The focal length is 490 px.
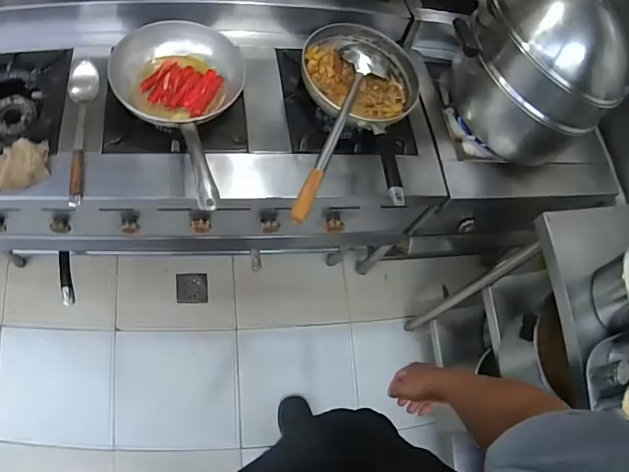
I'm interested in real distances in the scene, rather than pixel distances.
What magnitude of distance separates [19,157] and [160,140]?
280mm

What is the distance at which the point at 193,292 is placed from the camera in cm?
152.9

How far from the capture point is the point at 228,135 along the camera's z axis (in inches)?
37.62

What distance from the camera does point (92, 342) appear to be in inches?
54.66

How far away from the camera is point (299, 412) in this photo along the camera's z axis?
4.500 feet

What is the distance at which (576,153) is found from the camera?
105.7 cm

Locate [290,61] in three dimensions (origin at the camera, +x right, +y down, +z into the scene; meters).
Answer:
(-0.045, -0.405, 1.085)

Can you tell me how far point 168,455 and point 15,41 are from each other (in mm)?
1243

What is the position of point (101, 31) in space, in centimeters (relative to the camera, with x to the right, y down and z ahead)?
(-50.3, -49.9, 102.4)

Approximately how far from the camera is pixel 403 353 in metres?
1.625

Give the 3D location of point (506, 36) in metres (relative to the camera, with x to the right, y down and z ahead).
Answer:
(0.417, -0.387, 0.889)

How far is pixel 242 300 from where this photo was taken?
155.5 cm

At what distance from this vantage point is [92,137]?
0.884 meters

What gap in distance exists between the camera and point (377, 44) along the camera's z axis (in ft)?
3.522
